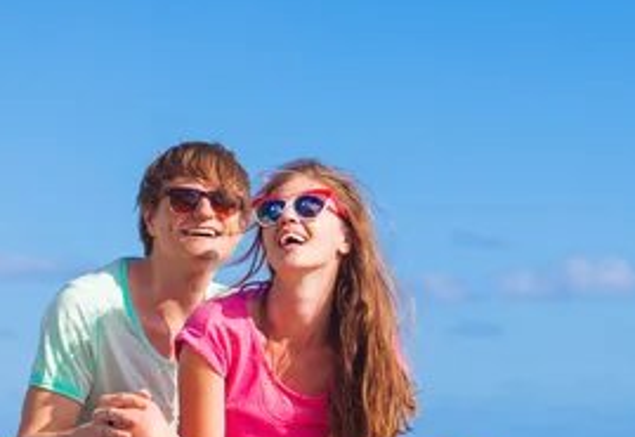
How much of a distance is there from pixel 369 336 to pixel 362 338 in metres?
0.02

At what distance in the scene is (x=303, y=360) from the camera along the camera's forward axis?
192 inches

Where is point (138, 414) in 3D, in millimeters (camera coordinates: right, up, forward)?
(-387, -424, 4389)

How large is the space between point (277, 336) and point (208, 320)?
22cm

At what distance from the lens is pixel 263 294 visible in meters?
5.00

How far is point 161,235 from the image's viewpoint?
16.7 feet

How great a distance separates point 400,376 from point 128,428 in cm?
77

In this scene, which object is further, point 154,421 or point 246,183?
point 246,183

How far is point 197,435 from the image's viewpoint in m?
4.66

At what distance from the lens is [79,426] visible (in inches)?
184

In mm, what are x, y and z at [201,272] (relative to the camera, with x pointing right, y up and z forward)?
(-295, -139, 5177)

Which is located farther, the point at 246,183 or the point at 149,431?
the point at 246,183

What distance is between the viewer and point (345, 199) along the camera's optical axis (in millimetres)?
4999

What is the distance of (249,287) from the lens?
5.05 m

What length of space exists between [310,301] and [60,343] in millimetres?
616

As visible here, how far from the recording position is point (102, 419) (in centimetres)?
443

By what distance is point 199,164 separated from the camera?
5.10 meters

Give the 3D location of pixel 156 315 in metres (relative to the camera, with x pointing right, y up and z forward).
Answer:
(-0.41, -0.25, 5.14)

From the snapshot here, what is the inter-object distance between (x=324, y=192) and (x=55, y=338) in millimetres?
742

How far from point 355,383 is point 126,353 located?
624 mm
